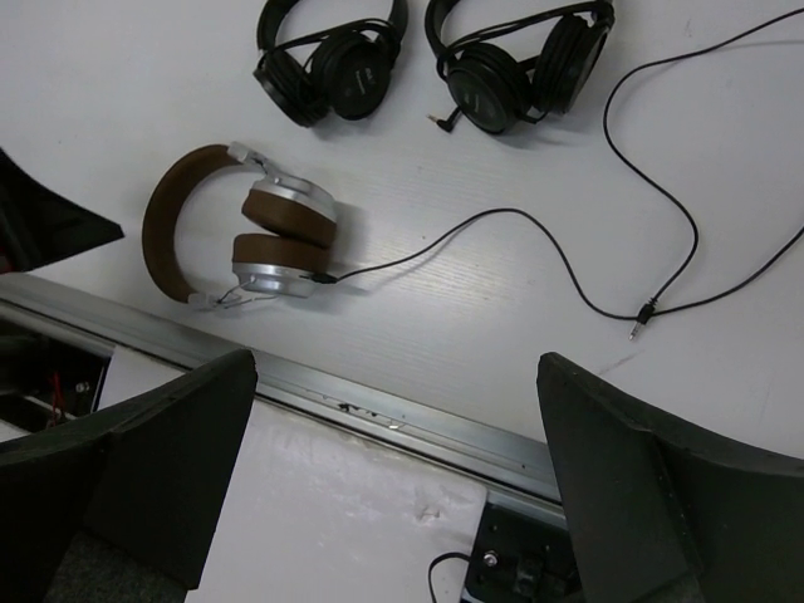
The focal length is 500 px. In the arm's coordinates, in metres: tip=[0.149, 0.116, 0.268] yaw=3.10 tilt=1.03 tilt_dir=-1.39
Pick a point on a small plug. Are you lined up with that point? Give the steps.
Small plug: at (648, 308)
Going straight down, the gripper lands at: (518, 358)
Error right in the image ≈ 0.096 m
Error up in the image ≈ 0.036 m
Image right, in the arm's axes = (cos(yaw), sin(yaw)) = (cos(3.10), sin(3.10)) = (-0.999, 0.042)
Image up, in the arm's axes = (-sin(yaw), cos(yaw)) = (-0.042, -0.999)
Move = error right · image right + error up · image up = 0.096 · (-0.999, 0.042) + 0.036 · (-0.042, -0.999) = (-0.097, -0.032) m
Goal = tip + move = (0.149, 0.116) + (-0.097, -0.032) = (0.052, 0.084) m
Length of the move = √((-0.097)² + (-0.032)²) = 0.102 m
Lined up (within 0.02 m)? 0.102 ≥ 0.02, so no
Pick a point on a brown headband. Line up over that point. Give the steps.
Brown headband: at (199, 163)
Going straight down, the gripper lands at: (518, 358)
Error right in the image ≈ -0.302 m
Error up in the image ≈ 0.188 m
Image right, in the arm's axes = (cos(yaw), sin(yaw)) = (cos(3.10), sin(3.10)) = (-0.999, 0.042)
Image up, in the arm's axes = (-sin(yaw), cos(yaw)) = (-0.042, -0.999)
Move = error right · image right + error up · image up = -0.302 · (-0.999, 0.042) + 0.188 · (-0.042, -0.999) = (0.294, -0.200) m
Goal = tip + move = (0.149, 0.116) + (0.294, -0.200) = (0.443, -0.084) m
Length of the move = √(0.294² + (-0.200)²) = 0.356 m
Lined up already (within 0.02 m)? 0.356 ≥ 0.02, so no
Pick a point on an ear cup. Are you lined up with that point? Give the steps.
Ear cup: at (349, 72)
Going straight down, the gripper lands at: (518, 358)
Error right in the image ≈ -0.124 m
Error up in the image ≈ 0.232 m
Image right, in the arm's axes = (cos(yaw), sin(yaw)) = (cos(3.10), sin(3.10)) = (-0.999, 0.042)
Image up, in the arm's axes = (-sin(yaw), cos(yaw)) = (-0.042, -0.999)
Move = error right · image right + error up · image up = -0.124 · (-0.999, 0.042) + 0.232 · (-0.042, -0.999) = (0.114, -0.237) m
Goal = tip + move = (0.149, 0.116) + (0.114, -0.237) = (0.263, -0.121) m
Length of the move = √(0.114² + (-0.237)²) = 0.263 m
Lined up (within 0.02 m)? 0.263 ≥ 0.02, so no
